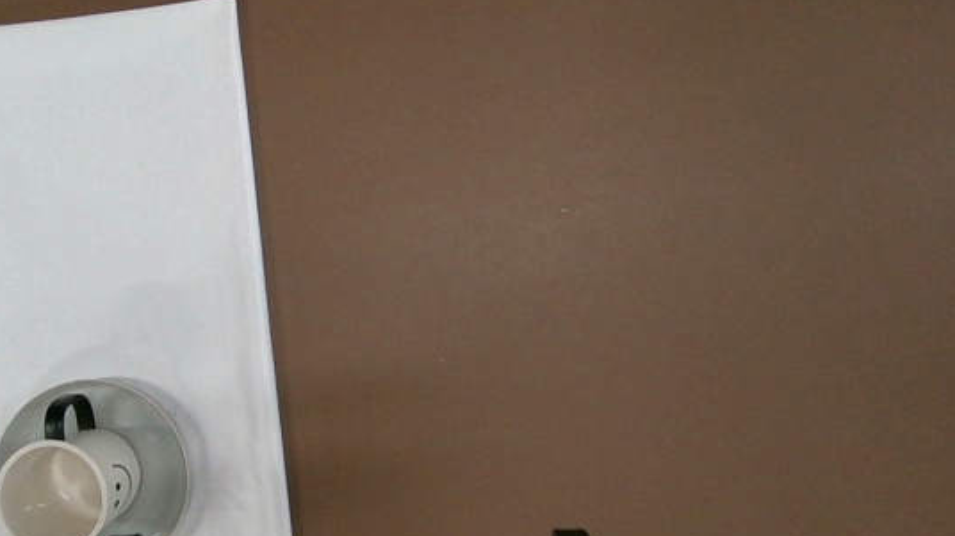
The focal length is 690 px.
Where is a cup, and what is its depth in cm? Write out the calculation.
Location: (63, 487)
Edges: (28, 445), (107, 525)
Size in the image = √((107 − 28)² + (525 − 445)²) = 112 px
Real size ≈ 9.4 cm
Distance = focal length × real size / size in the image = 690 × 9.4 / 112 = 57.9 cm
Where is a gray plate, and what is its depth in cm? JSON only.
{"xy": [123, 410], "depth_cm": 64.3}
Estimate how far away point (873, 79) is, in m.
0.63
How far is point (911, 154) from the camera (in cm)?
62.9
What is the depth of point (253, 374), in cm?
64.8
